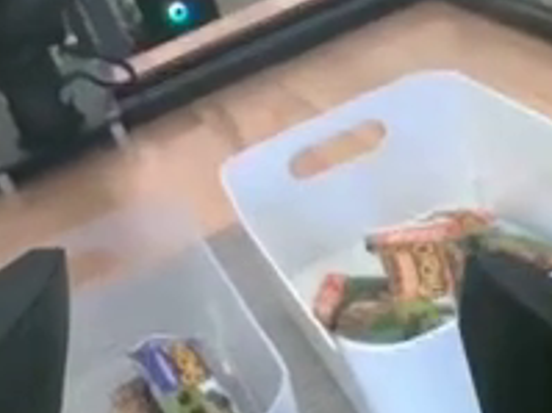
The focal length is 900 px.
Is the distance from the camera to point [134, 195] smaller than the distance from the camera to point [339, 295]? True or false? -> false
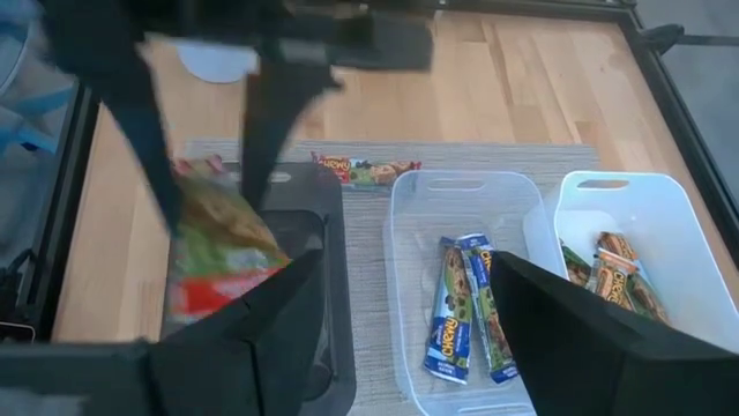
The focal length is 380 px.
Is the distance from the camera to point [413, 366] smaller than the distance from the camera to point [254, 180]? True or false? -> false
